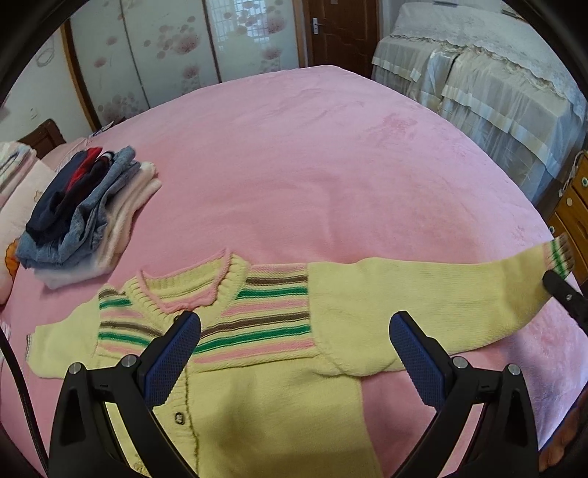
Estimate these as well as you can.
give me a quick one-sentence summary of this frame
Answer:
A gripper's view of a pale yellow knit cardigan with striped bands spread on a pink bed, with a stack of folded clothes to the left and another gripper holding one sleeve at the right.
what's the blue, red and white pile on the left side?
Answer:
It's a stack of folded clothes.
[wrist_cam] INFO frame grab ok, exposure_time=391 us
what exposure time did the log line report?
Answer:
The log reports an exposure time of 391 us.
Please tell me whether pixel (402, 103) or the pink bed @ (312, 165) is farther from the camera.
Answer:
pixel (402, 103)
Is pixel (164, 293) at a shallower depth than the pale yellow knitted cardigan @ (265, 396)?
Answer:
Nope.
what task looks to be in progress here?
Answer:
folding a cardigan
Compare pixel (150, 150) with pixel (232, 266): which one is closer to the camera?
Answer:
pixel (232, 266)
